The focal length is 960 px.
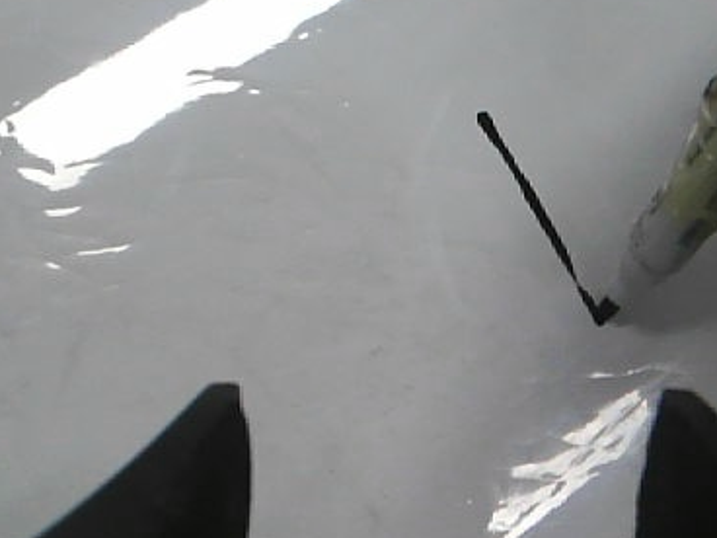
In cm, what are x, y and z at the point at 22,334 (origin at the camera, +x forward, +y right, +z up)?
(22.6, -7.4, -1.4)

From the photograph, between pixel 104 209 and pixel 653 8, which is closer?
pixel 104 209

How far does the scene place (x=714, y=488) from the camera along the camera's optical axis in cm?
9.0

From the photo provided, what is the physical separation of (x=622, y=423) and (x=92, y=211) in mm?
138

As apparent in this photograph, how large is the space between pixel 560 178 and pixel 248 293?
86 mm

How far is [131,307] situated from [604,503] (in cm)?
12.1

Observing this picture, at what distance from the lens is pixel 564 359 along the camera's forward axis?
239mm

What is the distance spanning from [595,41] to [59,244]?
0.15 meters

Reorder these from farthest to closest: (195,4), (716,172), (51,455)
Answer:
(195,4), (51,455), (716,172)

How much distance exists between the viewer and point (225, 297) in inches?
9.13

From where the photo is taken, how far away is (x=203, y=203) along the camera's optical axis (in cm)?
23.6

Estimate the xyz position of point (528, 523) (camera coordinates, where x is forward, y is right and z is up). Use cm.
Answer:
(23.0, 4.0, -6.0)

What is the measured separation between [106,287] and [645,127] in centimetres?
14.5

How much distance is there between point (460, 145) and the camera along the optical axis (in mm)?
248

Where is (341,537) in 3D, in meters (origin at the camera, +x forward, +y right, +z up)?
(0.225, -0.003, -0.060)

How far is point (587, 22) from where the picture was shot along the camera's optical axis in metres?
0.26

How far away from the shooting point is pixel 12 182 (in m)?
0.23

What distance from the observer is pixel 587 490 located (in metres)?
0.23

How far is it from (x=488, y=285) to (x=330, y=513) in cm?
6.5

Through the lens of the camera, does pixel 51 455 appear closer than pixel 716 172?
No

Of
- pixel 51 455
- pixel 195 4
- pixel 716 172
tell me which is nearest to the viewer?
pixel 716 172

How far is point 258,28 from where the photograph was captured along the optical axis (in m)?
0.25
